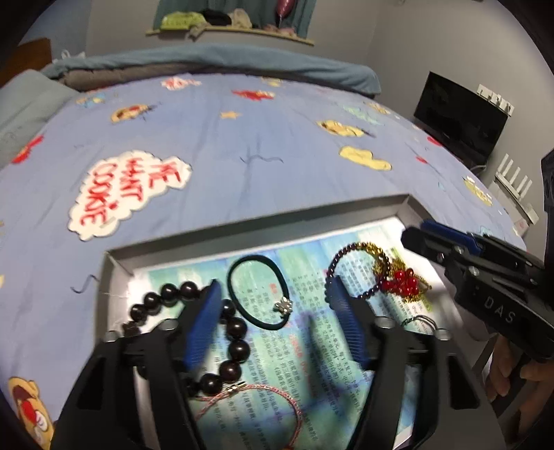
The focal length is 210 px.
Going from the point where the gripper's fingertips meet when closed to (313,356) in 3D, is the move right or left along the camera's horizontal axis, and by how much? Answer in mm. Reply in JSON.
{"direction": "right", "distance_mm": 25}

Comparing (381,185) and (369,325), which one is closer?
(369,325)

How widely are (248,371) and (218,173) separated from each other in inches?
8.12

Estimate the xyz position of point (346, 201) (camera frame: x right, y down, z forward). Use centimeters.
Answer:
(6.1, -2.4, 18.0)

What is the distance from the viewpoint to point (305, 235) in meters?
0.184

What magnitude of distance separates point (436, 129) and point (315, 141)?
1450 millimetres

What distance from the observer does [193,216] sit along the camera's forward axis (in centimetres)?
18.8

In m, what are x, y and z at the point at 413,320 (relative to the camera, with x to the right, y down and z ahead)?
(0.118, 0.079, 0.144)

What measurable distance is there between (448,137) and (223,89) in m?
1.463

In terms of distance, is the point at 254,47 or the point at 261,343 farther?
the point at 254,47

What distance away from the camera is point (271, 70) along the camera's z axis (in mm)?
778

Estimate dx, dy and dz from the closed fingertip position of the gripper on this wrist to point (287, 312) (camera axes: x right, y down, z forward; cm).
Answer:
(0.7, 2.4, 1.1)

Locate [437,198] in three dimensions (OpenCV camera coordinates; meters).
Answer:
(0.288, -0.054, 0.301)

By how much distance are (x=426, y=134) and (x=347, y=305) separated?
939 mm

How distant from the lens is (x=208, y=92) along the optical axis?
1.613 ft

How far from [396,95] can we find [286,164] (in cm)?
201.3

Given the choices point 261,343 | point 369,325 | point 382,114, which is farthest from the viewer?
point 382,114

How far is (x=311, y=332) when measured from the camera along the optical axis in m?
0.134

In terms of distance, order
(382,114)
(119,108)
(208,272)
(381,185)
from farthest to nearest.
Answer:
(382,114)
(119,108)
(381,185)
(208,272)

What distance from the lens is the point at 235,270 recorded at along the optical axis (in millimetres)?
157

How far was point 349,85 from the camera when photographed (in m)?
0.883

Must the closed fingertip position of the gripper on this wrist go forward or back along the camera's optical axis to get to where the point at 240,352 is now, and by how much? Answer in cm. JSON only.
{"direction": "back", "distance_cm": 2.0}

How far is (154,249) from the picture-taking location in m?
0.134

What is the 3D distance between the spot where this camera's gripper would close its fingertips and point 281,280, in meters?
0.028

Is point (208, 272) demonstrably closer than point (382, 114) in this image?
Yes

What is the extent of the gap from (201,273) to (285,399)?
0.347 ft

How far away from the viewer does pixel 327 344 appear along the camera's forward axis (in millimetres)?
129
